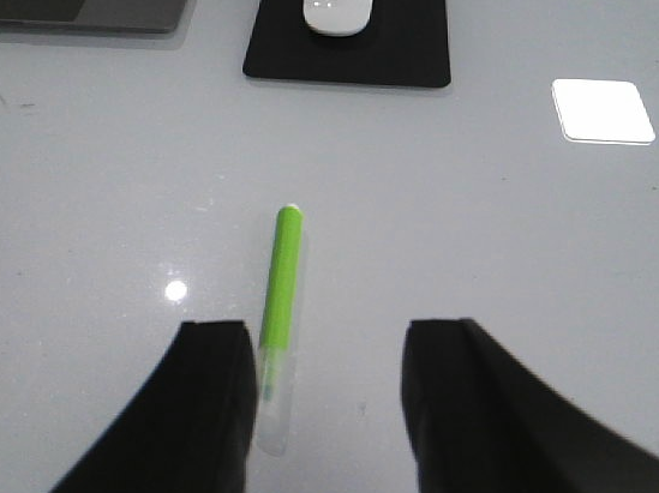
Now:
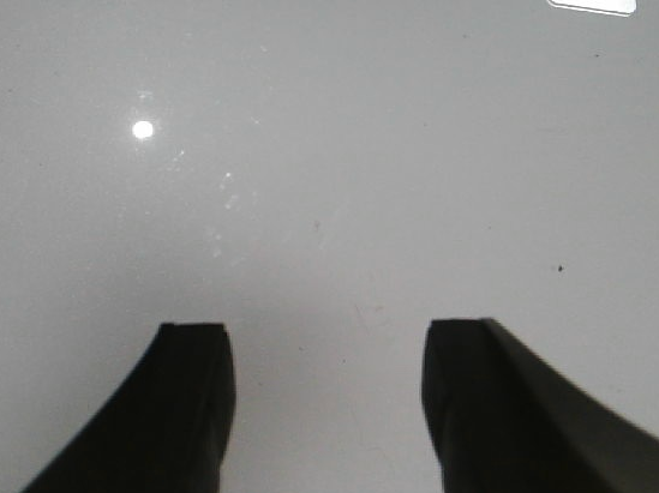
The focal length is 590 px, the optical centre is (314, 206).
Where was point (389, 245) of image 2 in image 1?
hidden
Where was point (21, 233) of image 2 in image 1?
[21, 433]
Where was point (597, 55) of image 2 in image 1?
[630, 188]
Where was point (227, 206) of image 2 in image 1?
hidden
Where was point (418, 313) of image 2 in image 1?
out of view
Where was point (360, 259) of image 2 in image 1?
hidden
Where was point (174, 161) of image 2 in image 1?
hidden
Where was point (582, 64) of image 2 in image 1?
[617, 198]
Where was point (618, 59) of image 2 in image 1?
[653, 190]
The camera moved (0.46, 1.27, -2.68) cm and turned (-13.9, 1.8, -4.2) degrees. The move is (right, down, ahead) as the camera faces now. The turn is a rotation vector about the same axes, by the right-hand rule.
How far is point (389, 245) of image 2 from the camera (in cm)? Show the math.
Match in image 1: hidden, so can't triangulate
Depth by eye ≈ 35.7 cm
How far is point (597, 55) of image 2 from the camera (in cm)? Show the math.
Match in image 1: (630, 188)
Lens distortion: small
With the camera's turn undone = (630, 188) rotated by (13.9, -1.8, 4.2) degrees = (622, 66)
Shift in x = 622 − 597 = 25 px
Pixels from centre = 622 − 314 = 308 px
Depth = (focal length × move right − pixels from centre × move ahead) / shift = (590 × 0.46 − 308 × (-2.68)) / 25 = (271.4 − (-825.44)) / 25 = 1096.84 / 25 = 43.9 cm
